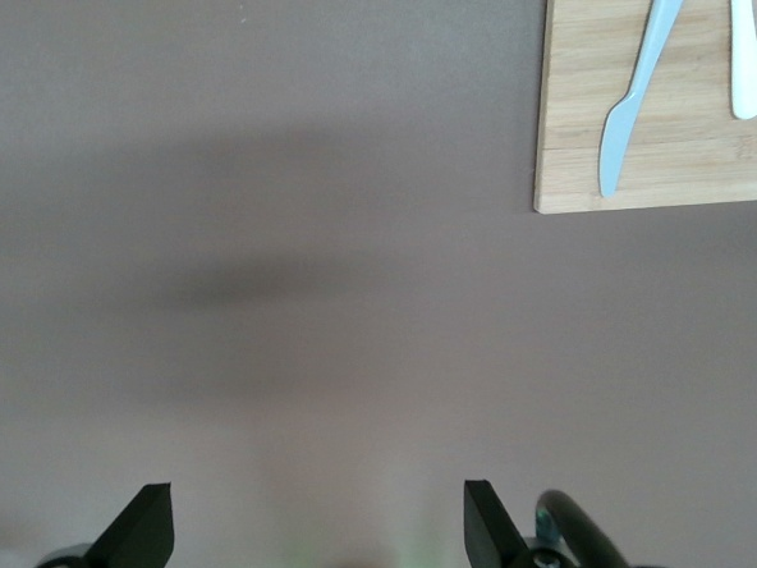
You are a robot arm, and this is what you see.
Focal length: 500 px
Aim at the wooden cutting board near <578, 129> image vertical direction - Up.
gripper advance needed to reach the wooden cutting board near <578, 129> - 25.9 centimeters.
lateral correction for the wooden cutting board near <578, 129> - Right by 20.0 centimeters.
